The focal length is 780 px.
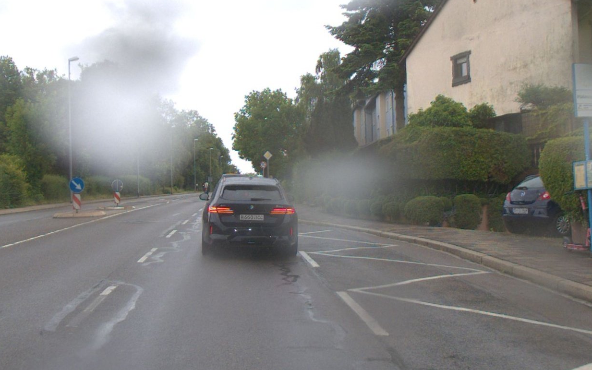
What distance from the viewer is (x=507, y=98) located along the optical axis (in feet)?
96.2

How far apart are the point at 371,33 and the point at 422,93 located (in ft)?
31.5

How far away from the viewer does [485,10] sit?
99.8 feet

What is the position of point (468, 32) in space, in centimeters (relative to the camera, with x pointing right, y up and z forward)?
(686, 580, 3130)

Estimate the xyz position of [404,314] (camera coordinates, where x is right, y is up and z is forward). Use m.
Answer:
(1.23, -1.40, 8.91)

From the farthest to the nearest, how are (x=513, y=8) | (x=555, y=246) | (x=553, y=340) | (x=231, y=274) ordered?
(x=513, y=8) > (x=555, y=246) > (x=231, y=274) > (x=553, y=340)

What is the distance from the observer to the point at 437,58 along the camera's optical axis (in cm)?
3300

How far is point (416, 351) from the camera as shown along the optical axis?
7011 mm

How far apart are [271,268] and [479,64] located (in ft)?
62.9

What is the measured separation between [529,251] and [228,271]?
5953mm

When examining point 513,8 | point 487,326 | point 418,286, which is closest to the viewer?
point 487,326

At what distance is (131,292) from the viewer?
10.1m

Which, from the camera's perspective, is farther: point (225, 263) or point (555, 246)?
point (555, 246)

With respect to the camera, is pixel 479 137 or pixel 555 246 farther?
pixel 479 137

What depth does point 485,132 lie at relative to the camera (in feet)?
81.4

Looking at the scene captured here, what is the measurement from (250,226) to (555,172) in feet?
20.4

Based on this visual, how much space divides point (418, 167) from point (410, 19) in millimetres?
19608

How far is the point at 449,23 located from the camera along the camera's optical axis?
106 feet

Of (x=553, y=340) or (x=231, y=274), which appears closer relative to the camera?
(x=553, y=340)

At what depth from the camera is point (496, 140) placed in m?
24.9

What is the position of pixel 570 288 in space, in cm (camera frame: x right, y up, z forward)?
(382, -138, 1107)

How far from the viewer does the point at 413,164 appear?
24785 millimetres

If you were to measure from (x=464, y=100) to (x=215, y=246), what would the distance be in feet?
64.4
